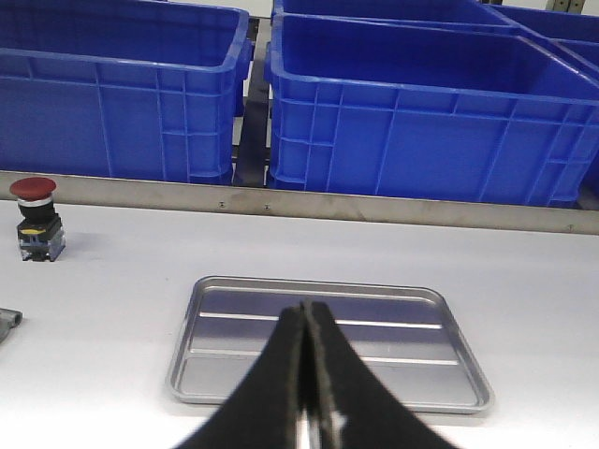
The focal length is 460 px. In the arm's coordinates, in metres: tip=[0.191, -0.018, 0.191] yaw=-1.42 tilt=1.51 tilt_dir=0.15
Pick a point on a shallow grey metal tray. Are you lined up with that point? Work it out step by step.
Shallow grey metal tray: at (402, 329)
Going straight down, the gripper lands: below the image
Gap right in the image ≈ 0.099 m
Gap up in the image ≈ 0.240 m
Image right, in the arm's axes = (cos(yaw), sin(yaw)) = (cos(-1.42), sin(-1.42)) = (0.150, -0.989)
Image up, in the arm's axes = (-sin(yaw), cos(yaw)) = (0.989, 0.150)
Move = gap right · image right + gap up · image up = 0.099 · (0.150, -0.989) + 0.240 · (0.989, 0.150) = (0.252, -0.062) m
Goal = tip + move = (0.191, -0.018) + (0.252, -0.062) = (0.443, -0.080) m
Length of the move = √(0.252² + (-0.062)²) = 0.260 m
Lined up (within 0.02 m)? 0.260 ≥ 0.02, so no
